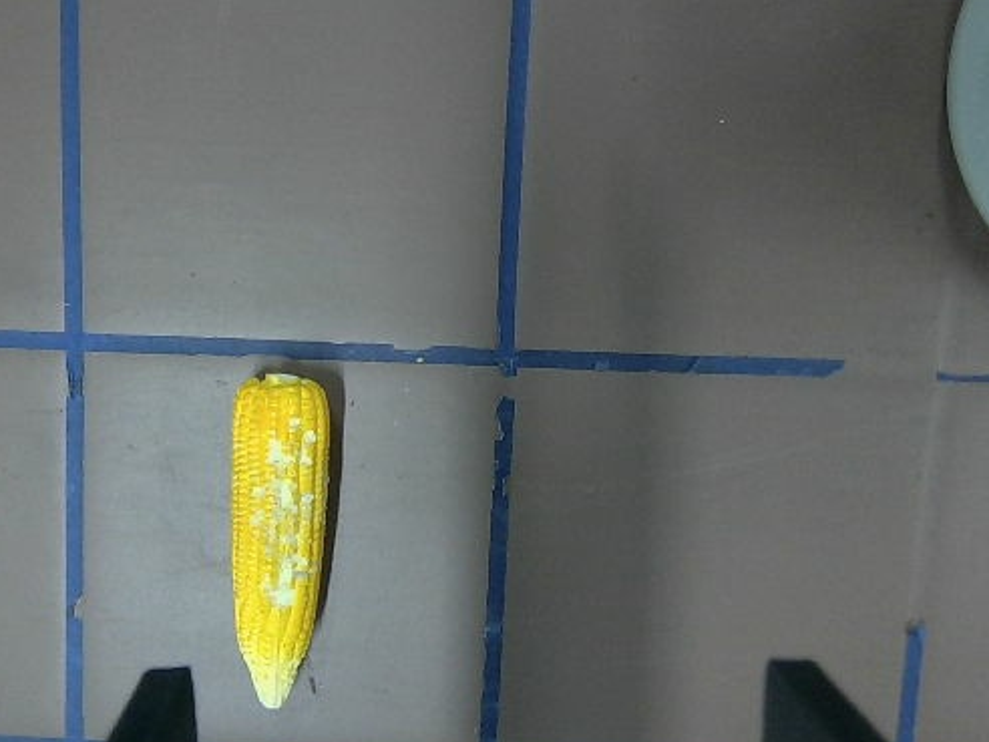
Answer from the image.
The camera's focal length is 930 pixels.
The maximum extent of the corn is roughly 18.2 centimetres.
